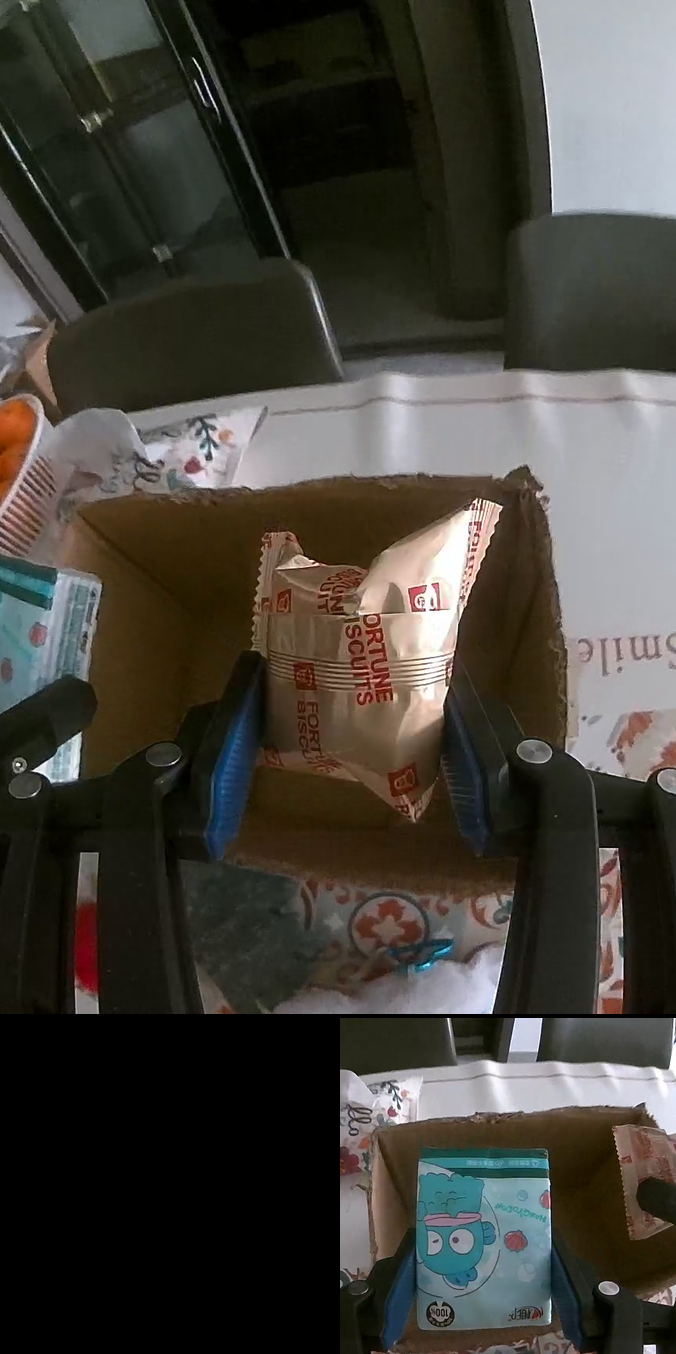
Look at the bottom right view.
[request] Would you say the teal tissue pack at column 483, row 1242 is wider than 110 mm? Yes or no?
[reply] No.
